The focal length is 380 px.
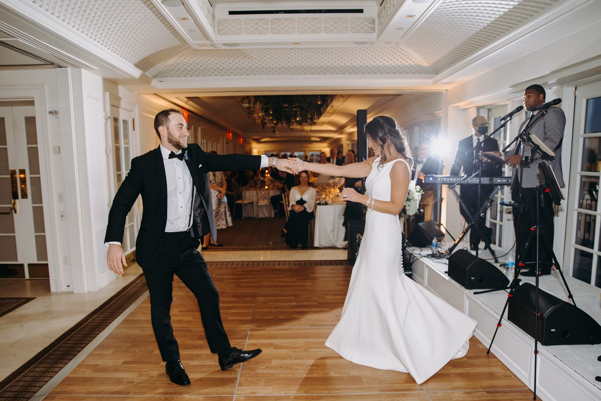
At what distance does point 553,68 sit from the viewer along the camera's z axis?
3709 millimetres

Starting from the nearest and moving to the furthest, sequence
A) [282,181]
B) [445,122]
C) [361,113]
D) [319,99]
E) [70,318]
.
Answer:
[70,318] < [361,113] < [445,122] < [319,99] < [282,181]

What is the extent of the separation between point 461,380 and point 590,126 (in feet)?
9.60

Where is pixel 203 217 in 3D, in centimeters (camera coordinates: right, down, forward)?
(-68, 12, 264)

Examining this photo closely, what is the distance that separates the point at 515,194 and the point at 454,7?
6.59ft

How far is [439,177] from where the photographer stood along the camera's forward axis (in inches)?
169

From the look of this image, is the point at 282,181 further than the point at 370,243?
Yes

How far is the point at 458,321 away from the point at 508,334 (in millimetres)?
377

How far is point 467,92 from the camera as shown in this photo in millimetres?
5516

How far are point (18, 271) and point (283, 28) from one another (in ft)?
15.9

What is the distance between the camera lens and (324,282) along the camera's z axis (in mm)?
4879

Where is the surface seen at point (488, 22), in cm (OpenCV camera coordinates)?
(193, -183, 389)

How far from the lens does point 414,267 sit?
4977mm

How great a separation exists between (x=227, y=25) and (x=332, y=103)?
643 cm

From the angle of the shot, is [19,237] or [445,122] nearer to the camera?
[19,237]

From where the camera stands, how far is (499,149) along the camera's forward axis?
18.1ft

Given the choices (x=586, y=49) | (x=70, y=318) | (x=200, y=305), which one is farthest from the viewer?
(x=70, y=318)

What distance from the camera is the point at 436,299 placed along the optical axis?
2.87 meters

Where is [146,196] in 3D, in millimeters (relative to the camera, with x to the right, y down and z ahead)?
(-1010, -28, 2479)

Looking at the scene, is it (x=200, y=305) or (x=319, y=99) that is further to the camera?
(x=319, y=99)

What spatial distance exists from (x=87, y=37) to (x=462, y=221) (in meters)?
5.56

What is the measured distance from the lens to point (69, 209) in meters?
4.52

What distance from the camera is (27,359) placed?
304cm
